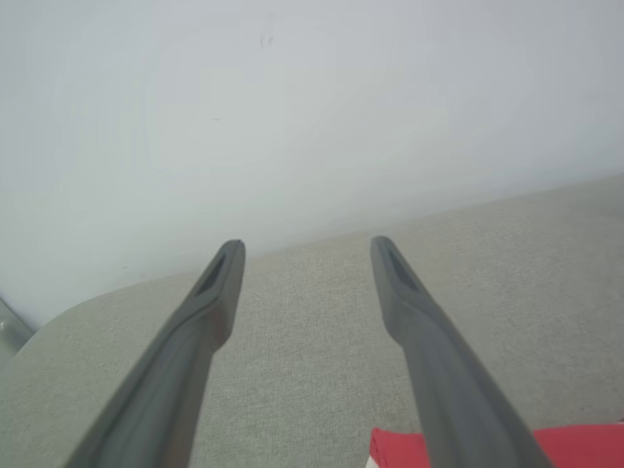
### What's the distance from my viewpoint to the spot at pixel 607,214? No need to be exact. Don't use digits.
three hundred fifty-one millimetres

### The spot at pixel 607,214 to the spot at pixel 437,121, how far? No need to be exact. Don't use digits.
two hundred eighty-one millimetres

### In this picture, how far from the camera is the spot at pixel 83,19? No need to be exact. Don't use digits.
four hundred twenty-nine millimetres

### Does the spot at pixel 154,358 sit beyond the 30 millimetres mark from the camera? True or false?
true

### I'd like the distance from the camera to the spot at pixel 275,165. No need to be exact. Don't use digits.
five hundred fifty-two millimetres

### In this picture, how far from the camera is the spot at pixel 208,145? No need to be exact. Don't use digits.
five hundred thirty millimetres

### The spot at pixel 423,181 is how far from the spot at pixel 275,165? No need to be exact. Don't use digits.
two hundred seventy-five millimetres

